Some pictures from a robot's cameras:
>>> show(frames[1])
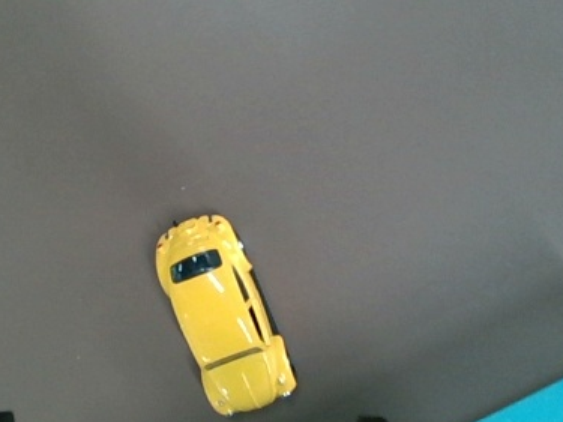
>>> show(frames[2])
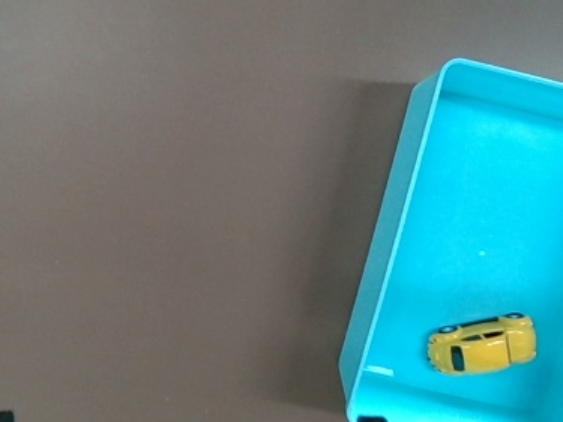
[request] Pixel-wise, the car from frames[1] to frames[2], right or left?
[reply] right
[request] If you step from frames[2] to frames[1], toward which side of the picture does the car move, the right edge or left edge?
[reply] left edge
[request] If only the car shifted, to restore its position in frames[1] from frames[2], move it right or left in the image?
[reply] left
